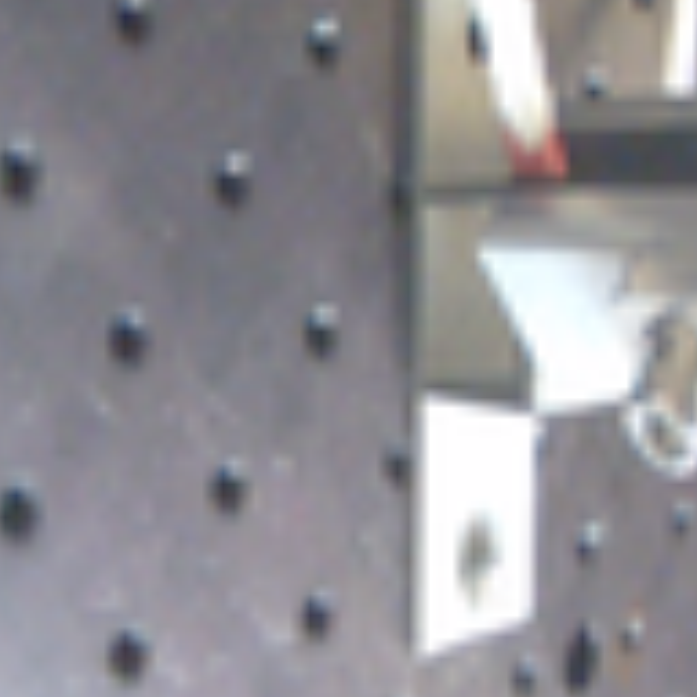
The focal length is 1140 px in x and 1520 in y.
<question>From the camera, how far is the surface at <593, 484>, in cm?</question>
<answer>23.0 cm</answer>
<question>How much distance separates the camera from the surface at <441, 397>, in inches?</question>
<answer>7.5 in</answer>
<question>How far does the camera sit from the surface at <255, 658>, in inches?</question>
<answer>7.0 in</answer>
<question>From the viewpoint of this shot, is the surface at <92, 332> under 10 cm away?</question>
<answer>no</answer>
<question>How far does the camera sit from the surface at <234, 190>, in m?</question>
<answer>0.177 m</answer>
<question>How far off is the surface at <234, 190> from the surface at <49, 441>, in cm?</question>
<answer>4.3 cm</answer>
